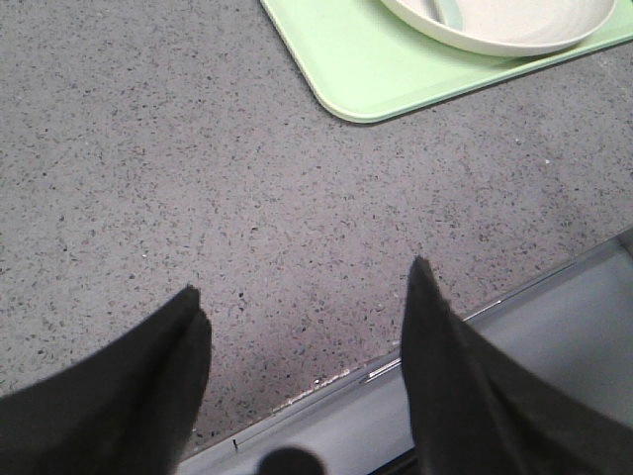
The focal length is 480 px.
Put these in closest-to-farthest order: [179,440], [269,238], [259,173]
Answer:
[179,440]
[269,238]
[259,173]

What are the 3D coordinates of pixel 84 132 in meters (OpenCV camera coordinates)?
(-0.147, -0.053, 0.308)

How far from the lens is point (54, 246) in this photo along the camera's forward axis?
0.271m

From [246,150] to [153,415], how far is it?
0.799 ft

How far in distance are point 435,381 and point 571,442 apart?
0.120ft

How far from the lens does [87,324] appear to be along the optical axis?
255 mm

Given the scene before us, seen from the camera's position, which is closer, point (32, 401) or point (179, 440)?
point (32, 401)

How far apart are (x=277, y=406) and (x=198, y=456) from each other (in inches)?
1.70

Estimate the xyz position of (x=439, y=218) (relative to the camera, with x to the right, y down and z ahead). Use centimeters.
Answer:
(7.8, 0.2, 31.1)

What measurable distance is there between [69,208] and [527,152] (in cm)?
30.1

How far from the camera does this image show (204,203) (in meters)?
0.296

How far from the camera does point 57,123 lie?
30.9 centimetres

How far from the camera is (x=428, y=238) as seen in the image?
30.3 centimetres

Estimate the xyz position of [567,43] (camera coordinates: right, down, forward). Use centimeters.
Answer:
(18.3, -12.7, 35.9)

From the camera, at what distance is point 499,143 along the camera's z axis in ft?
1.134

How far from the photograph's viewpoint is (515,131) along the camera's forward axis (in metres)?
0.353

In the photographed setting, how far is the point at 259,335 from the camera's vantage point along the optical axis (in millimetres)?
263

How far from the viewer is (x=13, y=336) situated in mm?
247

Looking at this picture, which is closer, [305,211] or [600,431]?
[600,431]

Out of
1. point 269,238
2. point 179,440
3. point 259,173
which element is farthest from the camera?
point 259,173

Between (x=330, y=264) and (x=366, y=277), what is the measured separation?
0.073 feet

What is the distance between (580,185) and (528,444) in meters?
0.313

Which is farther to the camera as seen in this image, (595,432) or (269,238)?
(269,238)
